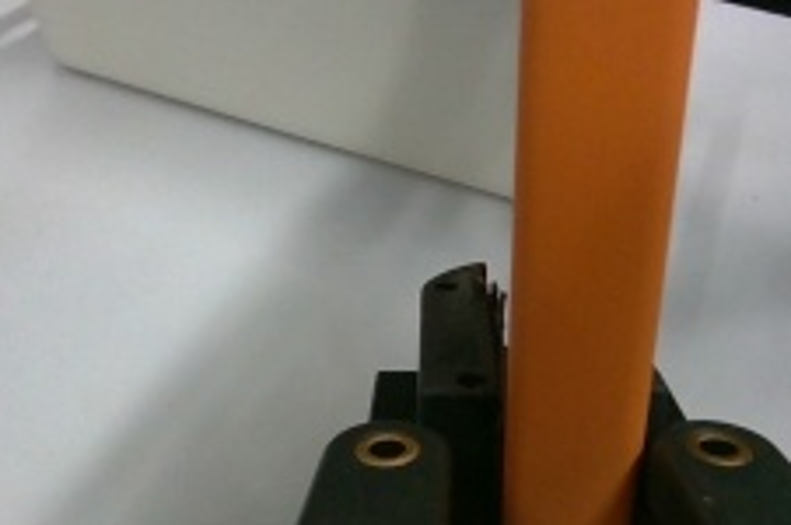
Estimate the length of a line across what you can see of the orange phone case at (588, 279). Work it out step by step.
True size ≈ 1.4 cm
Edge pixels: (512, 277), (659, 282)
Size in pixels = √((659 − 512)² + (282 − 277)²) = 147 px
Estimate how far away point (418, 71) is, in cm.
28.0
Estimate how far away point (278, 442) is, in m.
0.229
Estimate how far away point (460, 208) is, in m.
0.307
